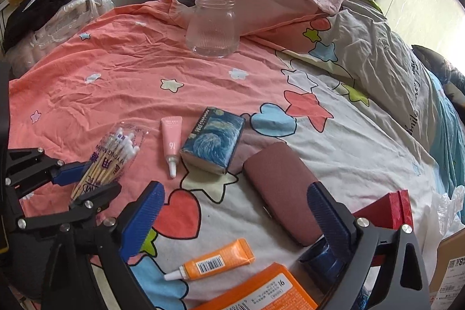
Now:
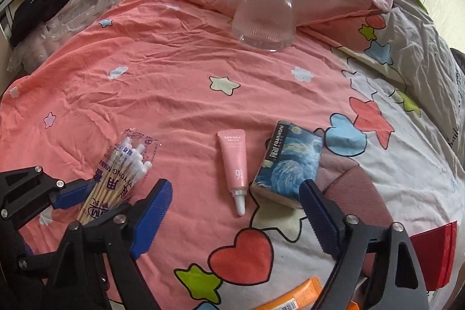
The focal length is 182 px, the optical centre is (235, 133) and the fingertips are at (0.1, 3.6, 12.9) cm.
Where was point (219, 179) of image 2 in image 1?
[159, 152]
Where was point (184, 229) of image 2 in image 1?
[131, 190]
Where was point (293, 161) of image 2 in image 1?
[213, 133]
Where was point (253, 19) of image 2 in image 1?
[201, 31]
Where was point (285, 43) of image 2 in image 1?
[231, 50]
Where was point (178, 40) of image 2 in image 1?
[142, 52]
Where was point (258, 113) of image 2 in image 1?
[194, 103]
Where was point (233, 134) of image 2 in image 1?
[172, 119]
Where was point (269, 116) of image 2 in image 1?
[202, 105]
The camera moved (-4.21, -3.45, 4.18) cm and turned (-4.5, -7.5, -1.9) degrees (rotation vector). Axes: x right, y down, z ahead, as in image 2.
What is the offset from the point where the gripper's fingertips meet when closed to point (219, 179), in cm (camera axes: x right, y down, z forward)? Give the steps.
In image 1: (159, 152)
Lens distortion: small
Corrected for the turn = (159, 152) rotated by (4.5, 7.5, 1.9) degrees = (186, 135)
Disparity in y = 135 - 179 = -44 px
Pixels from centre = 135 - 133 = 2 px
Depth = (focal length · move down - pixels from centre · move ahead) / disparity = (182 · (-3.45) - 2 · 4.18) / (-44) = (-627.9 - 8.36) / (-44) = -636.26 / (-44) = 14.5 cm
Right of the camera = (x - centre x) · depth / focal length = (219 - 235) · 14.5 / 182 = -1.3 cm
Down from the camera = (y - centre y) · depth / focal length = (179 - 133) · 14.5 / 182 = 3.7 cm
Offset = (right, down, depth) - fingertips = (-1.3, 3.7, 14.5) - (0.1, 3.6, 12.9) = (-1.4, 0.1, 1.6) cm
Between the fingers? no
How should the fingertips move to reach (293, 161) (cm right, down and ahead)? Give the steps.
In image 1: (213, 133)
Lens distortion: small
Corrected for the turn = (213, 133) rotated by (4.5, 7.5, 1.9) degrees = (237, 118)
Disparity in x = 237 - 293 = -56 px
Pixels from centre = 237 - 235 = 2 px
Depth = (focal length · move right - pixels from centre · move ahead) / disparity = (182 · (-4.21) - 2 · 4.18) / (-56) = (-766.22 - 8.36) / (-56) = -774.58 / (-56) = 13.8 cm
Right of the camera ≈ 4.6 cm
Down from the camera ≈ 2.2 cm
Offset = (right, down, depth) - fingertips = (4.6, 2.2, 13.8) - (0.1, 3.6, 12.9) = (4.5, -1.4, 0.9) cm
Between the fingers? maybe
